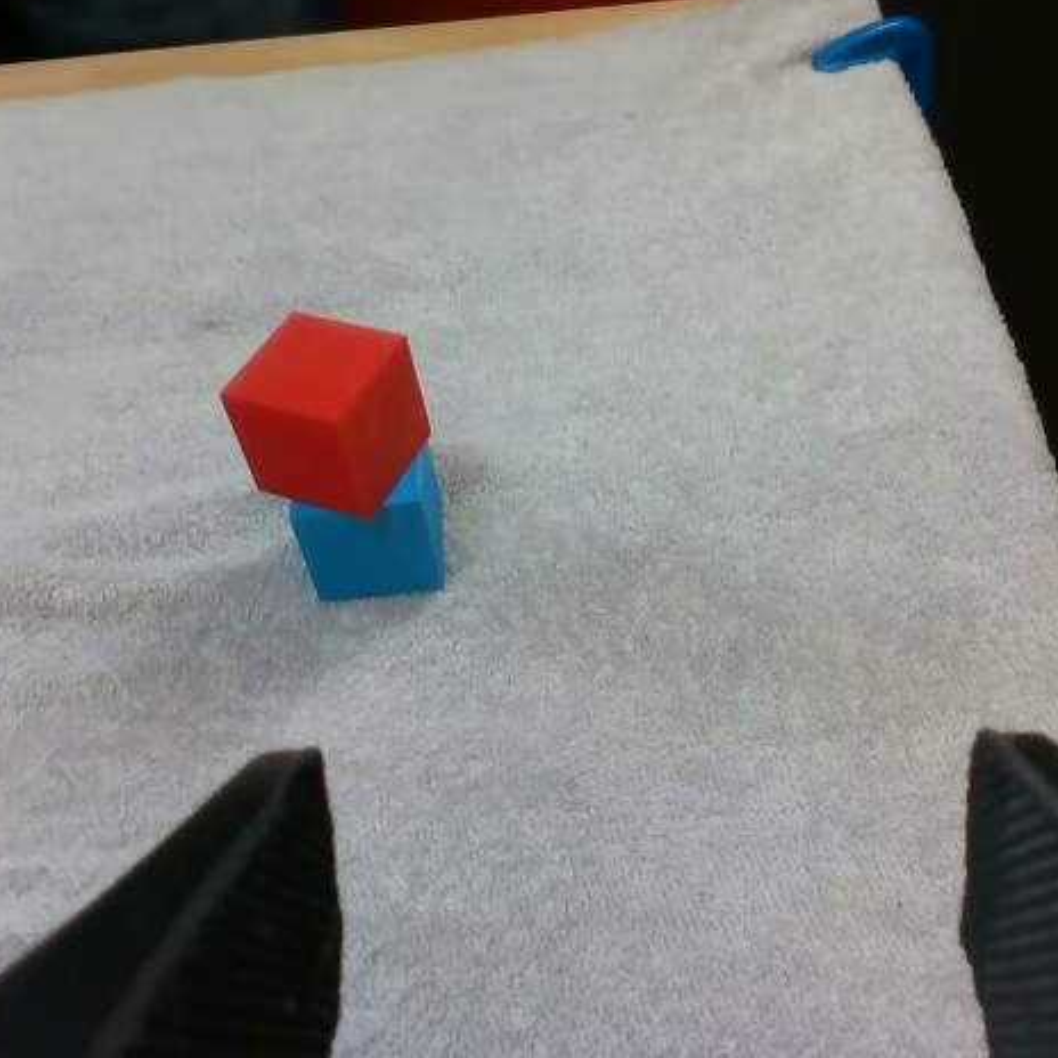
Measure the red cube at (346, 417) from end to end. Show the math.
Real size ~ 6.1 cm
Edges: (227, 388), (426, 437)
Size in the image = sqrt((426 - 227)**2 + (437 - 388)**2) = 205 px
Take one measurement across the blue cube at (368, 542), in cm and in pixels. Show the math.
Real size ~ 4.3 cm
Edges: (309, 565), (441, 514)
Size in the image = sqrt((441 - 309)**2 + (565 - 514)**2) = 142 px
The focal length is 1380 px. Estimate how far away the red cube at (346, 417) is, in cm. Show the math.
Depth = focal length * real size / size in the image = 1380 * 6.1 / 205 = 41.1 cm
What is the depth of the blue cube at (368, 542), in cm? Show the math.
Depth = focal length * real size / size in the image = 1380 * 4.3 / 142 = 41.8 cm
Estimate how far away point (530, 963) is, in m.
0.35
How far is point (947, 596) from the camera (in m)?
0.41
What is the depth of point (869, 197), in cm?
55.7
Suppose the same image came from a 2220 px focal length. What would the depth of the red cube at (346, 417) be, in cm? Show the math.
Depth = focal length * real size / size in the image = 2220 * 6.1 / 205 = 66.1 cm
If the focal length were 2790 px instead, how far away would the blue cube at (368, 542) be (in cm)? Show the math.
Depth = focal length * real size / size in the image = 2790 * 4.3 / 142 = 84.5 cm
